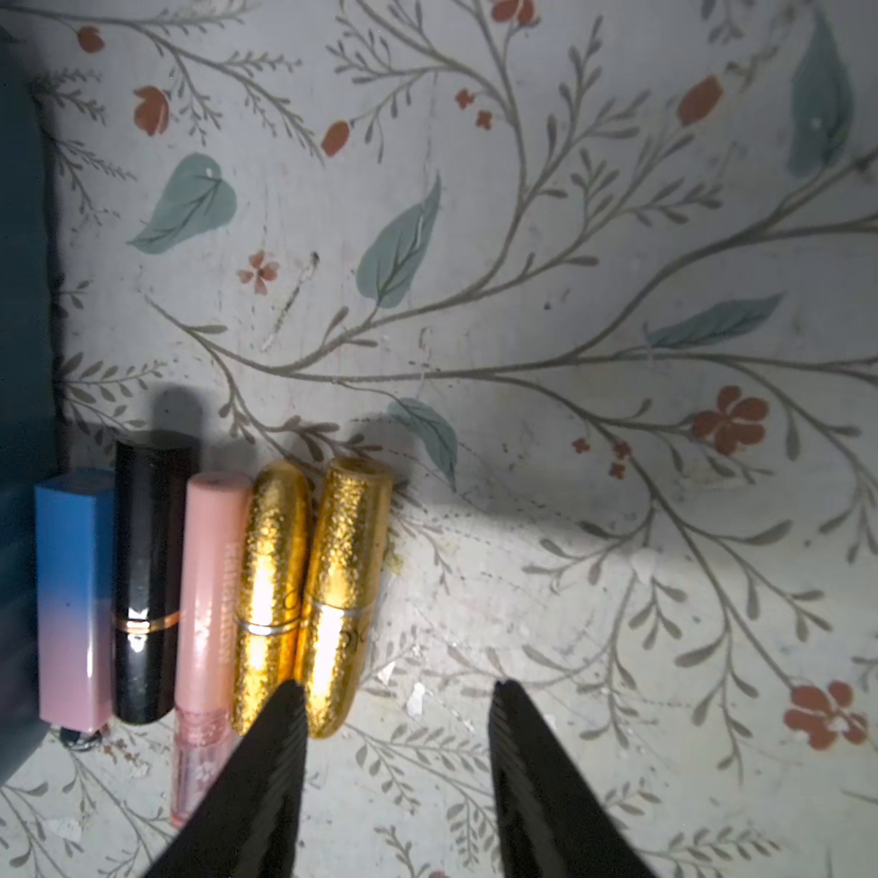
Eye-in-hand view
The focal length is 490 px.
Along the approach axis only, how far from the fingertips to the gold lipstick @ (350, 538) (cm)?
Approximately 4 cm
Along the approach axis only, how far from the fingertips to the pink gloss @ (218, 492) (cm)?
Approximately 5 cm
Relative to the gripper's current aim, how far over and up or down is the pink gloss @ (218, 492) (cm)?
Left: 5 cm, up: 1 cm
Tell me which way, left or right, the TCP should go for the gold lipstick @ (350, 538).
Left
